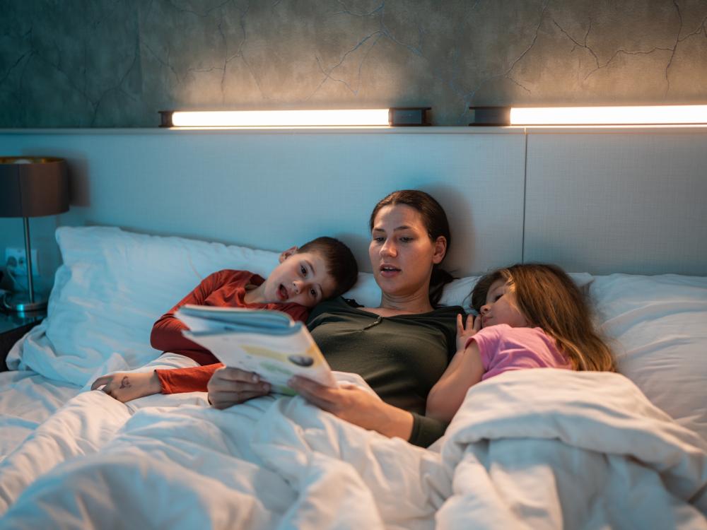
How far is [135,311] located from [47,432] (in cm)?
74

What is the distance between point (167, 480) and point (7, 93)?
93.3 inches

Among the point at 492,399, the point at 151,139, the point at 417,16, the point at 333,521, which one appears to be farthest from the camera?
the point at 151,139

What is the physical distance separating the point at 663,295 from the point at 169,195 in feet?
5.42

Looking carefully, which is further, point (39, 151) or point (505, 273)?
point (39, 151)

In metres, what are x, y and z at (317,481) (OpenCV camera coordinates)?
(-0.06, 0.34, 1.01)

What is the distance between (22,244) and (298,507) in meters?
2.25

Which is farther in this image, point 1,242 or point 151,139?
point 1,242

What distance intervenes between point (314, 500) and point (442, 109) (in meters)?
1.37

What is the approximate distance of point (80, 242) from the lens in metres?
2.32

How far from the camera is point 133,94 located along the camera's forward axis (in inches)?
99.0

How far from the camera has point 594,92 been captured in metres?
1.84

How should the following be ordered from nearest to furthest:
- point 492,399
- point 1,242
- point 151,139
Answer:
point 492,399 < point 151,139 < point 1,242

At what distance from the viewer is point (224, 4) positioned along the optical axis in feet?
7.47

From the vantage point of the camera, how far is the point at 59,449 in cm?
134

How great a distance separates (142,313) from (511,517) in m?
1.47

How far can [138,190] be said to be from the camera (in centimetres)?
240

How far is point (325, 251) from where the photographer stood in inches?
74.2

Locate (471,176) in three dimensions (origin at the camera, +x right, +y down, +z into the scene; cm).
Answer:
(34, -26, 187)

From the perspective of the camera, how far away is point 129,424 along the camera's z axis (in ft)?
4.30

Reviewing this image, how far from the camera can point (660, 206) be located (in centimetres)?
171

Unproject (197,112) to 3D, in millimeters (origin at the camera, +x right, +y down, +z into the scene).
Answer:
(-552, -542, 2285)

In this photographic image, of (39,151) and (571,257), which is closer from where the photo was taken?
(571,257)
